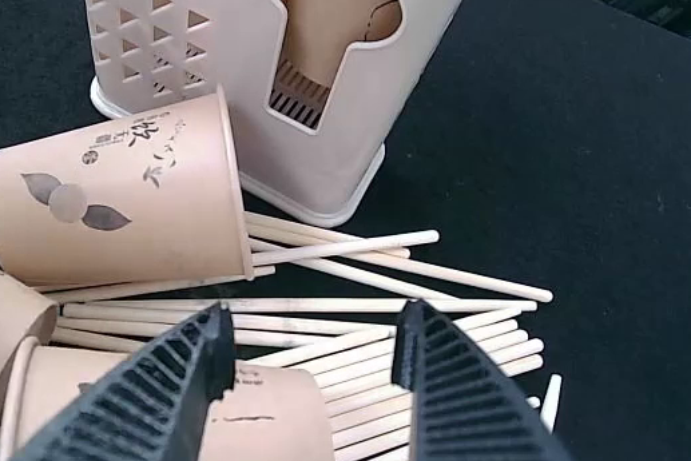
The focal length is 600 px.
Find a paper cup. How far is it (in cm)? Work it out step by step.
Location: (131, 198)
Edges: (101, 125), (124, 281)
Apparent span = sqrt((124 - 101)**2 + (281 - 125)**2) = 158 px
Actual span ~ 5.5 cm
Distance from the camera = focal length * actual span / apparent span = 600 * 5.5 / 158 = 20.9 cm
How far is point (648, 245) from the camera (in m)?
0.286
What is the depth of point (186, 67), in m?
0.233
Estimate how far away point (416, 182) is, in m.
0.284
